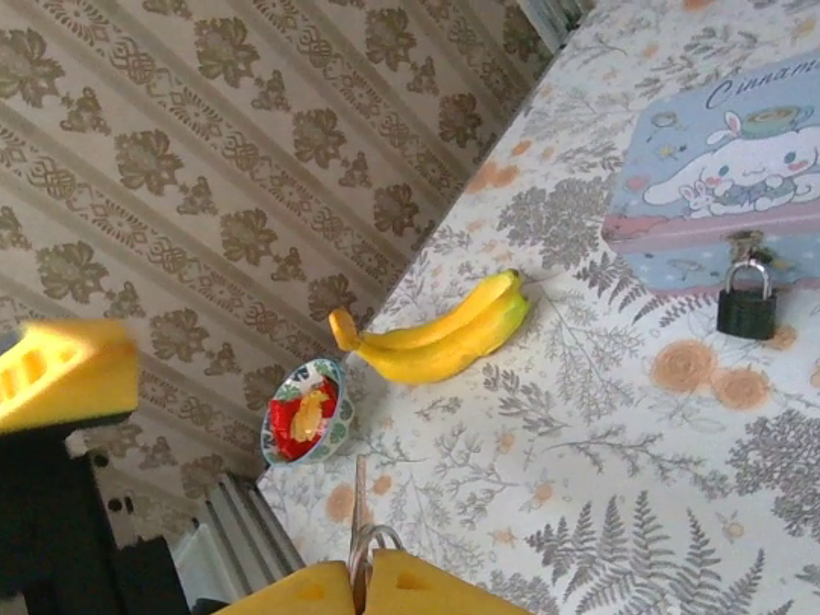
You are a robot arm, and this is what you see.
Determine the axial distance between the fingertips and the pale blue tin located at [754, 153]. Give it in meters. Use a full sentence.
The forward distance from the fingertips along the gripper's pointing direction to the pale blue tin located at [754, 153] is 0.307 meters.
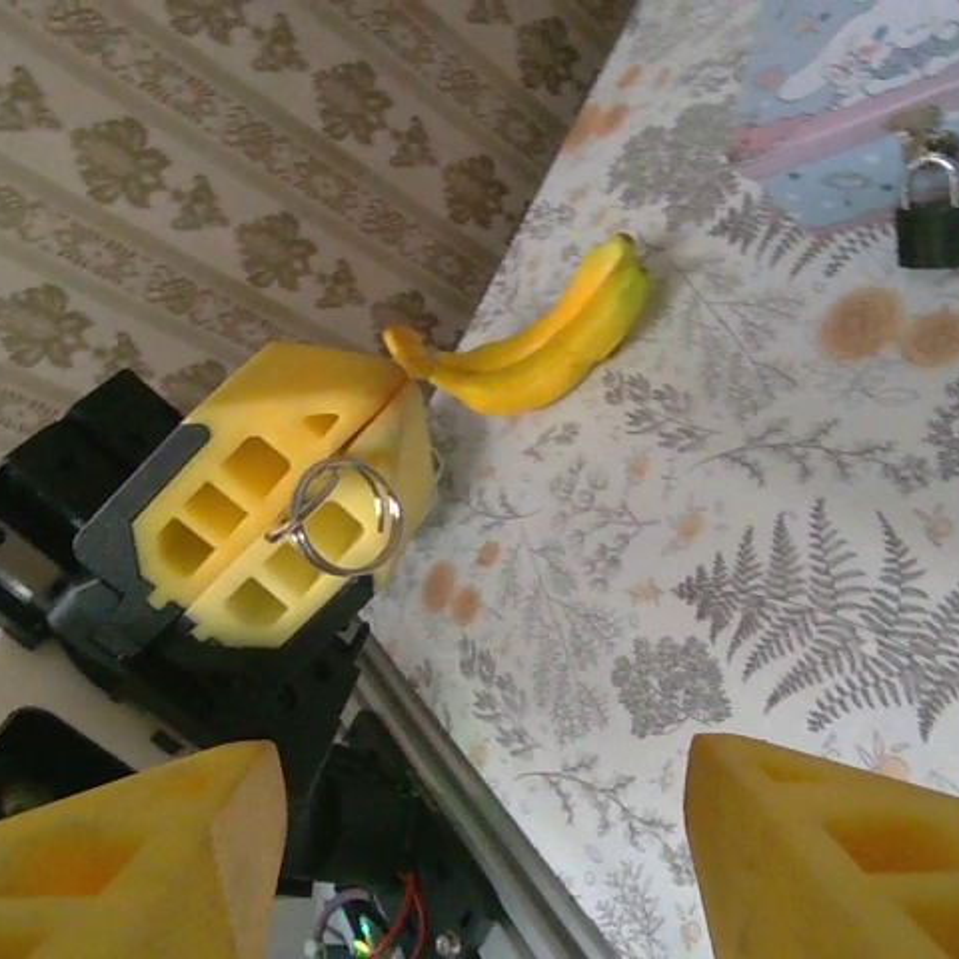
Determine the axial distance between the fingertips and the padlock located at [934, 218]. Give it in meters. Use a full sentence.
The forward distance from the fingertips along the gripper's pointing direction to the padlock located at [934, 218] is 0.290 meters.
